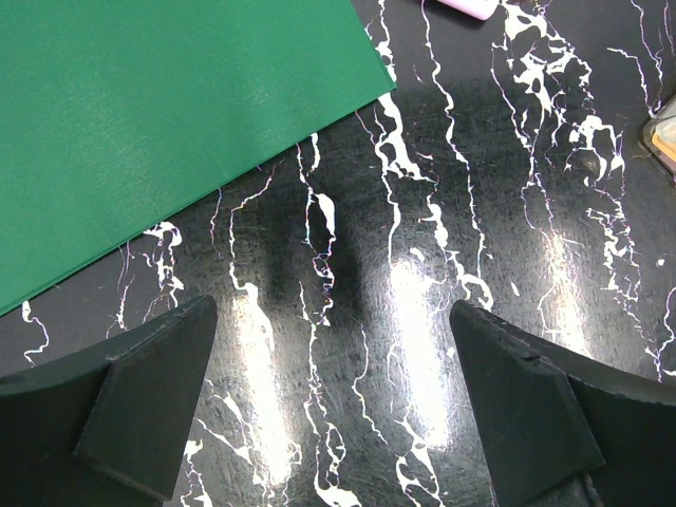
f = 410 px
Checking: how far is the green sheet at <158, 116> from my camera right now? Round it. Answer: 0.25 m
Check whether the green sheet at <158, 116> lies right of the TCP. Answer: No
